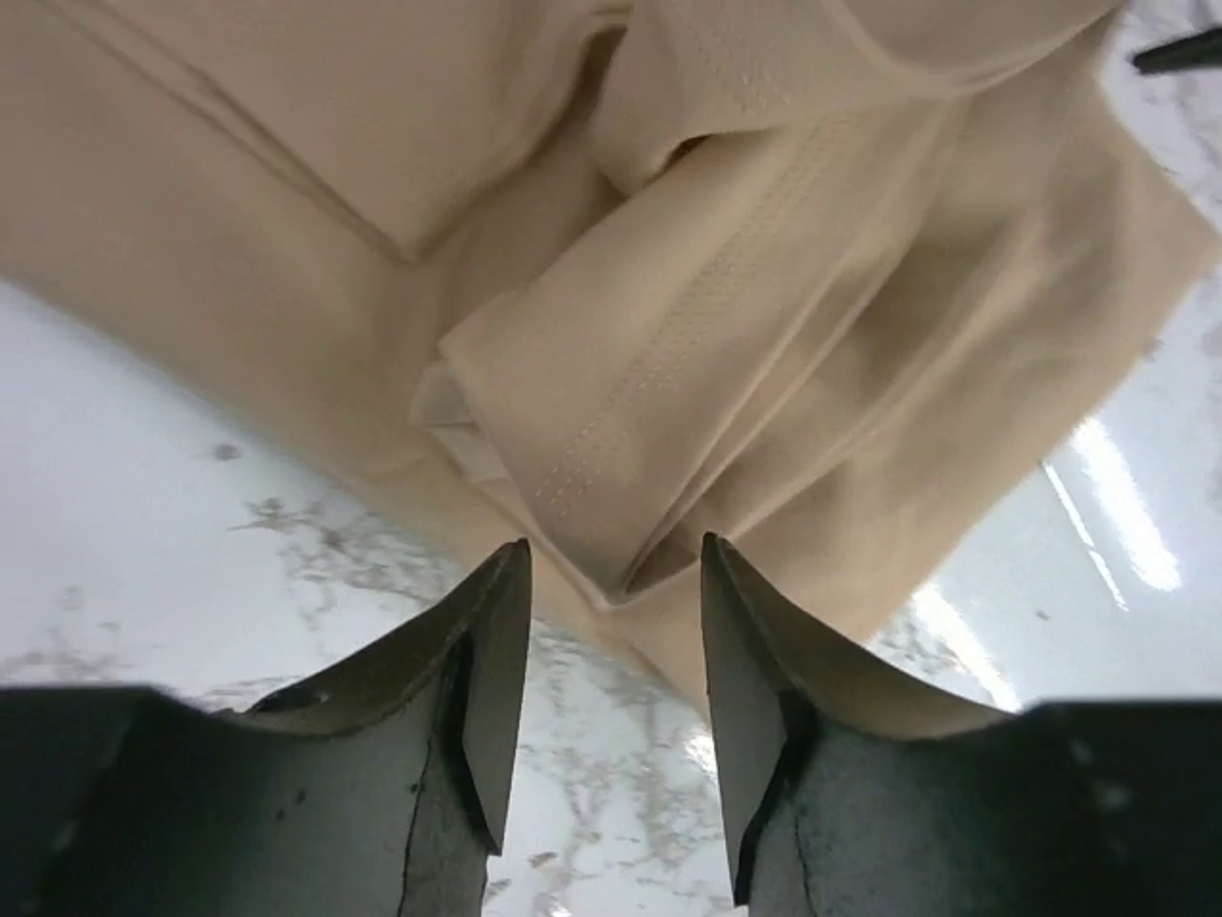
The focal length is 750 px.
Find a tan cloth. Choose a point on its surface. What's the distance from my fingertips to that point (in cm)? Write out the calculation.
Where the fingertips would meet: pixel (613, 554), depth ≈ 14.9 cm
Tan cloth: pixel (778, 276), depth ≈ 15.1 cm
Forward = object depth − fingertip depth = 15.1 − 14.9 = 0.2 cm
Right of the fingertips ≈ 3.3 cm
Down from the fingertips ≈ -5.6 cm
Straight-line distance = √(forward² + right² + down²) = √(0.2² + 3.3² + (-5.6)²) = 6.5 cm
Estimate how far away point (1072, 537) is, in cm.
27.5
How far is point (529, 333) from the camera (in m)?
0.14
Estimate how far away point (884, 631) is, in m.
0.26
